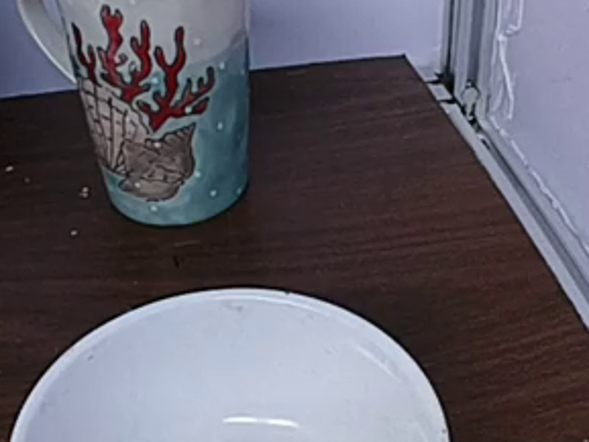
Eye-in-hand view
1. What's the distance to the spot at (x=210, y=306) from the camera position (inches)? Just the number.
8.5
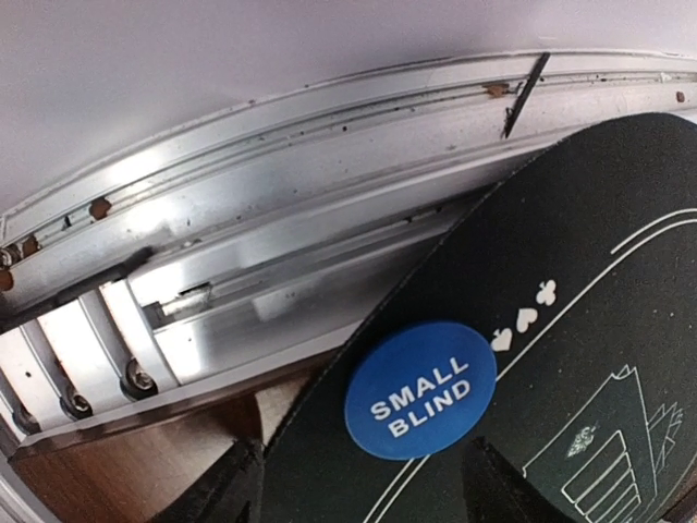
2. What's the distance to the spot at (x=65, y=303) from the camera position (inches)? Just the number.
3.5
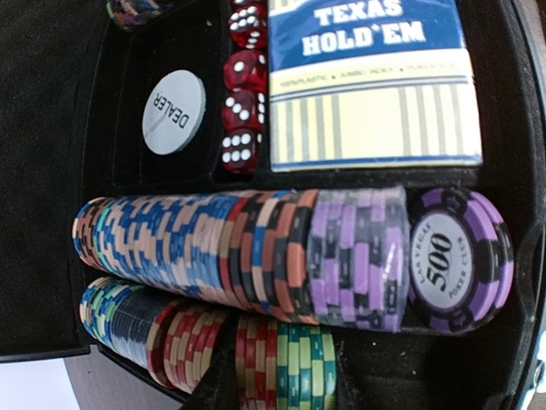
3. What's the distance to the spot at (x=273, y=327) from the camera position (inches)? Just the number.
3.1
